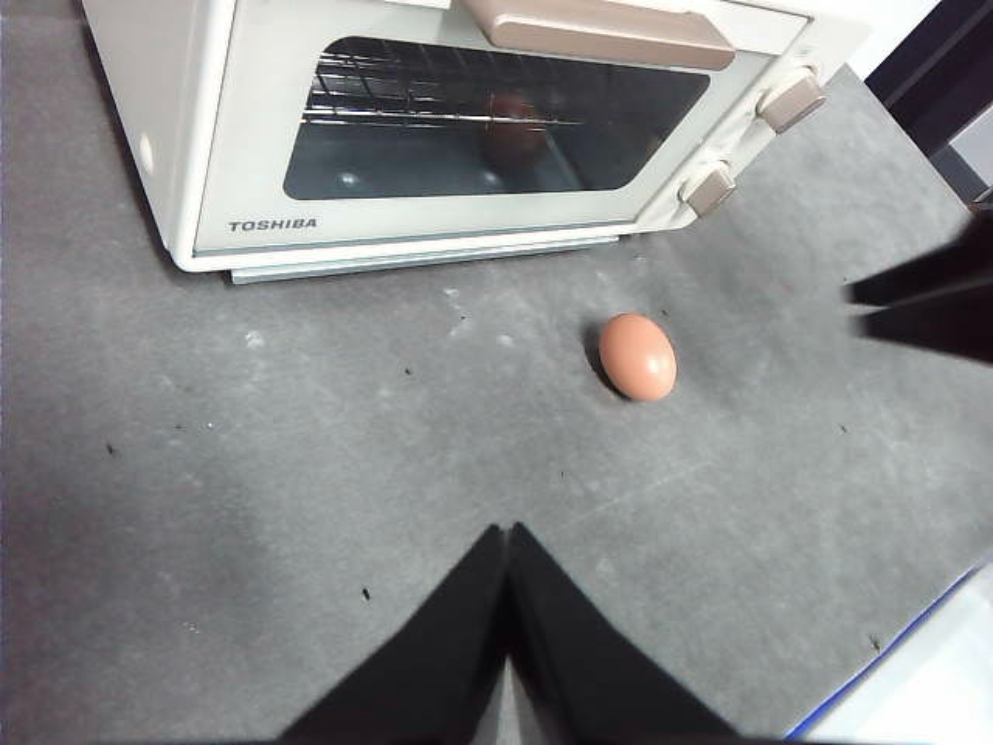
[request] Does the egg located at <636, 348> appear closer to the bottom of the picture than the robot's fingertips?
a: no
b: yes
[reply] a
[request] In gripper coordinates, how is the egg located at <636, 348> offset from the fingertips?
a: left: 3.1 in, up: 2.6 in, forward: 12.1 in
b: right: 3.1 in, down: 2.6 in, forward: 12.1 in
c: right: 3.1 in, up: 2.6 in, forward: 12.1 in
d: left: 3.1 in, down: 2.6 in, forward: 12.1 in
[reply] b
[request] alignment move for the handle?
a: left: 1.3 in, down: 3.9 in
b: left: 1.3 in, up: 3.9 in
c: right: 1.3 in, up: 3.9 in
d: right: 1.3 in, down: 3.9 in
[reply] c
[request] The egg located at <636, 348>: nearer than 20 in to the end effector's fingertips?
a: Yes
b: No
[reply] a
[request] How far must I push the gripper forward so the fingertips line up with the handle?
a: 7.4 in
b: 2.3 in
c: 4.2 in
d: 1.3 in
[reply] a
